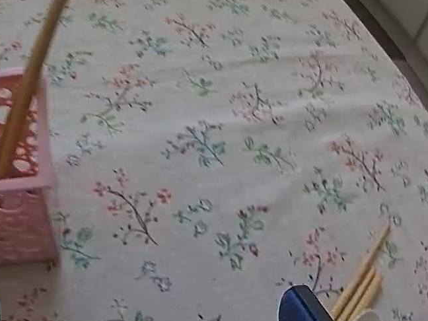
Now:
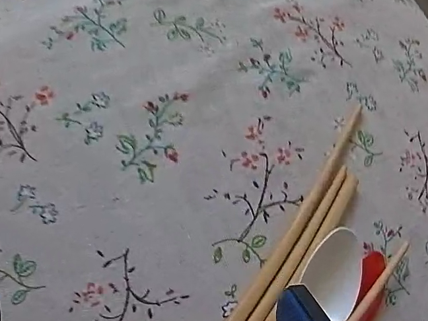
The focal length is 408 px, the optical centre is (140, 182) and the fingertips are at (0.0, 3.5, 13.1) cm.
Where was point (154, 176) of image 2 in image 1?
[241, 265]
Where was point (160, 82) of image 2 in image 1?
[248, 196]
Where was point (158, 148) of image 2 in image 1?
[245, 245]
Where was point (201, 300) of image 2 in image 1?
out of view
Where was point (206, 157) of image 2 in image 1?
[278, 255]
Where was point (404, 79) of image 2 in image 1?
[424, 201]
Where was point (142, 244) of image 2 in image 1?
[230, 312]
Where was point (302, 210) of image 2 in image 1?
[341, 296]
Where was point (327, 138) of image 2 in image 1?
[363, 246]
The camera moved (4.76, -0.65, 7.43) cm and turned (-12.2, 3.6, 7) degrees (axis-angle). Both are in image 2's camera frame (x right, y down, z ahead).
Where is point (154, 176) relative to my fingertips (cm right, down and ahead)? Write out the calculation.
In image 1: (241, 265)
Lens distortion: too large to triangulate
Depth: about 20.1 cm
Right of the camera = (x - centre x) * depth / focal length = (154 - 140) * 20.1 / 408 = 0.7 cm
Down from the camera = (y - centre y) * depth / focal length = (176 - 182) * 20.1 / 408 = -0.3 cm
From the fingertips = (right, down, depth) - fingertips = (0.7, -0.3, 20.1) - (0.0, 3.5, 13.1) = (0.7, -3.8, 7.0) cm
Would closing now pinch that exact spot? no
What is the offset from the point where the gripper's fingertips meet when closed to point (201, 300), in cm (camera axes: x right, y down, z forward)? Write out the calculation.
In image 1: out of view, so can't triangulate
Depth: about 18.2 cm
Right of the camera: about 2.8 cm
Down from the camera: about 5.5 cm
From the fingertips = (right, down, depth) - fingertips = (2.8, 5.5, 18.2) - (0.0, 3.5, 13.1) = (2.8, 2.0, 5.1) cm
Would closing now pinch that exact spot? no
